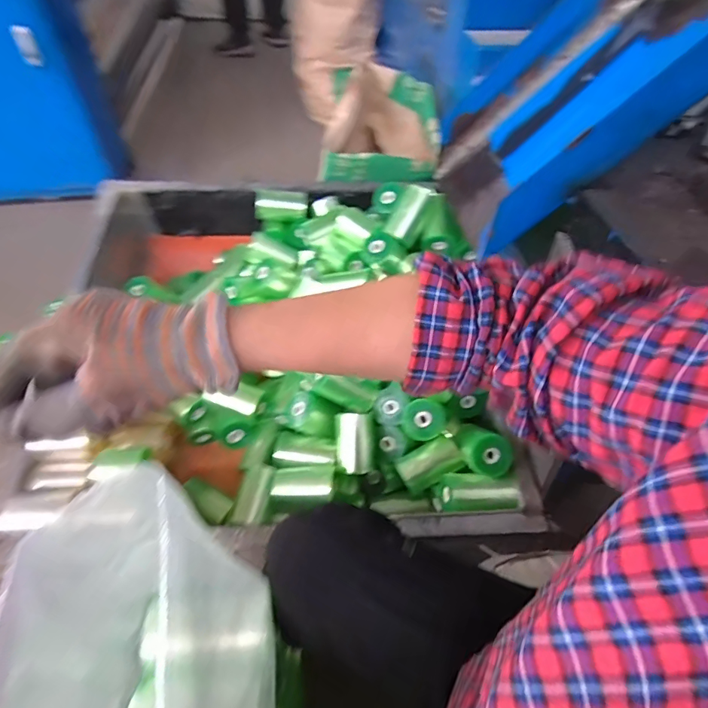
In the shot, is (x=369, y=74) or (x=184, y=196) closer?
(x=184, y=196)

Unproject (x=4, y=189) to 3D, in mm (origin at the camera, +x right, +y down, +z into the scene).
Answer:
(-1181, -556, 1487)

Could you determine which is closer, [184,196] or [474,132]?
[474,132]

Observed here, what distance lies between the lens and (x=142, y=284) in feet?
3.085

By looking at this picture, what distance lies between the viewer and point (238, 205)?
1.076 metres

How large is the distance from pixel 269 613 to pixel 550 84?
3.010 feet

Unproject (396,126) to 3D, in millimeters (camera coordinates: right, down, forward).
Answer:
(125, -670, 1294)

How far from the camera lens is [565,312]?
247mm

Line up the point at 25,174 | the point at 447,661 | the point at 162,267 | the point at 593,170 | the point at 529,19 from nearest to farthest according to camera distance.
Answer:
the point at 447,661
the point at 593,170
the point at 529,19
the point at 162,267
the point at 25,174

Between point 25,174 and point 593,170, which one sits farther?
point 25,174

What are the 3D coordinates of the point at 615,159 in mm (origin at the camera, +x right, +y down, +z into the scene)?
(368, -273, 619)

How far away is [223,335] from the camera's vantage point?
0.786ft

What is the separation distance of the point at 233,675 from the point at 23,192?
175.5cm

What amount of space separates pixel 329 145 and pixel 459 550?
1.019m

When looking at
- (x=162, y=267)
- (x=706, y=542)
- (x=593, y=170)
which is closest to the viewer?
(x=706, y=542)

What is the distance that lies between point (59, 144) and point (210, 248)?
2.520ft

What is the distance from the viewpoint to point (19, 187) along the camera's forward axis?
4.931ft

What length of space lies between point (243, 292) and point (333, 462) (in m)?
0.405

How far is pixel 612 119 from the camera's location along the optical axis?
1.812 feet

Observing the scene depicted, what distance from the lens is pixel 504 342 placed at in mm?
272

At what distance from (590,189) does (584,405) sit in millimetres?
508

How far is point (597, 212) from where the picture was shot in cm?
59.9

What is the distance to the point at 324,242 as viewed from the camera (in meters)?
0.972
